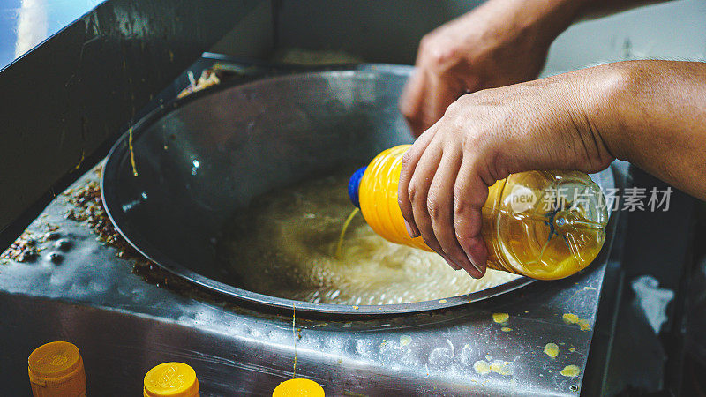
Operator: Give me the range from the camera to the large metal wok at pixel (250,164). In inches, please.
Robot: 42.9 in
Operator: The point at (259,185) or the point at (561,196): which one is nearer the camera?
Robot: The point at (561,196)
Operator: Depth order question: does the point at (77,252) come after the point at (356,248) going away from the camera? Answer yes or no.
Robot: No
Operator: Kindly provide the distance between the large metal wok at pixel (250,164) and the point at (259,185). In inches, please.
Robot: 1.1 in
